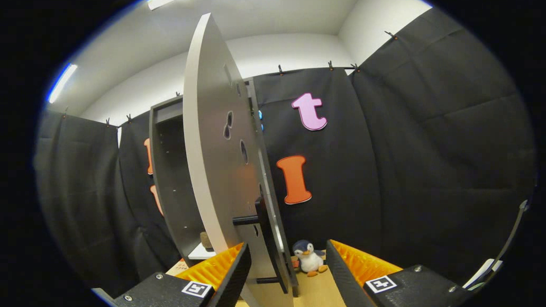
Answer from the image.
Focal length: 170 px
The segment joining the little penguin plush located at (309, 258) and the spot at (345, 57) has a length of 1659 millimeters.
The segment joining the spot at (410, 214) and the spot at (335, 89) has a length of 1021 millimeters.
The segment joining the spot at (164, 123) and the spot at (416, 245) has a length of 1473 millimeters.
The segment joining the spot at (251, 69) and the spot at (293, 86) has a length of 402 millimeters.
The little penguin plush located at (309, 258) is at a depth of 610 millimeters.
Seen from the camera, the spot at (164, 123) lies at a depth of 552 millimeters.
